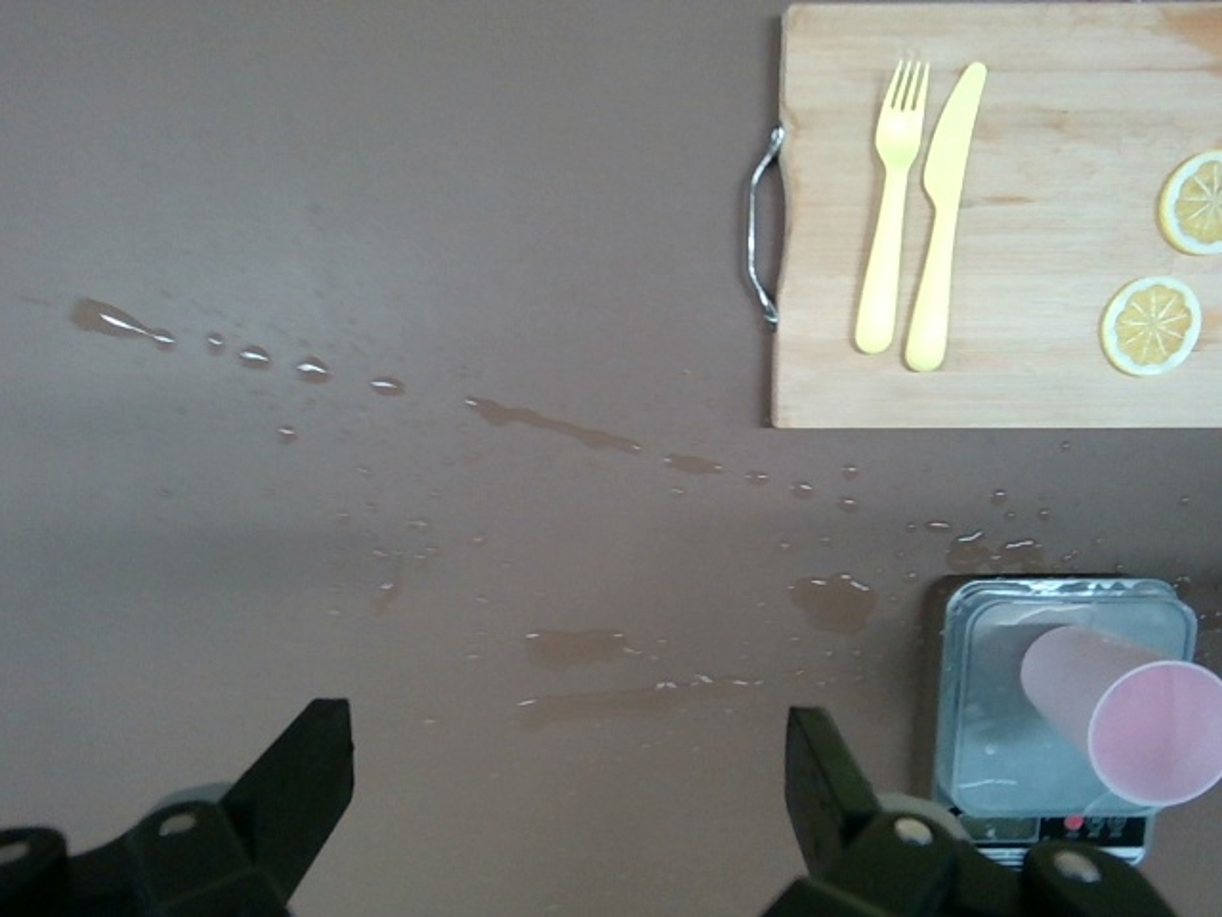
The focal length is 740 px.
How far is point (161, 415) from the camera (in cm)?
45.8
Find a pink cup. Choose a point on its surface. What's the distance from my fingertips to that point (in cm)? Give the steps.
Where the fingertips would meet: pixel (570, 746), depth ≈ 16.4 cm
Pink cup: pixel (1138, 711), depth ≈ 37.0 cm
Forward = object depth - fingertip depth = 37.0 - 16.4 = 20.6 cm
Right of the fingertips ≈ 27.4 cm
Down from the fingertips ≈ 6.1 cm
Total distance = √(forward² + right² + down²) = √(20.6² + 27.4² + 6.1²) = 34.8 cm
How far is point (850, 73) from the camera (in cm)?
41.9
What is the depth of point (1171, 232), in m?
0.433
